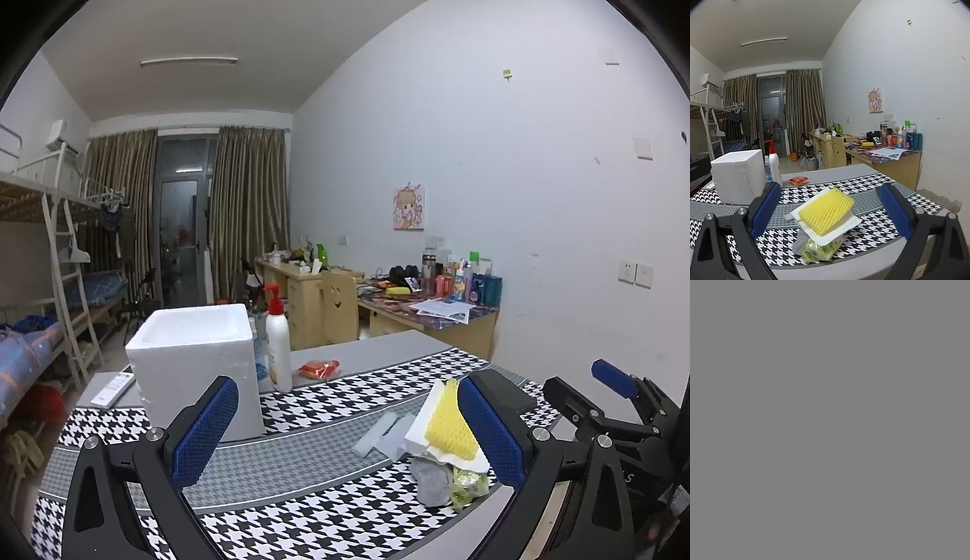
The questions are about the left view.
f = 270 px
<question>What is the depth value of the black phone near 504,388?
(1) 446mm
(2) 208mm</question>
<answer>1</answer>
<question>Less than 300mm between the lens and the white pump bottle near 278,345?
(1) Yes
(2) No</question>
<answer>2</answer>
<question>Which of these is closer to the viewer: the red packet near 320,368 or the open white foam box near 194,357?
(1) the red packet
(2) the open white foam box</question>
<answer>2</answer>
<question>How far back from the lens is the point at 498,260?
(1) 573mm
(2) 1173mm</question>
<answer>2</answer>
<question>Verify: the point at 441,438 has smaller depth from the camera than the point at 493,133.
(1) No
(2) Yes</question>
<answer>2</answer>
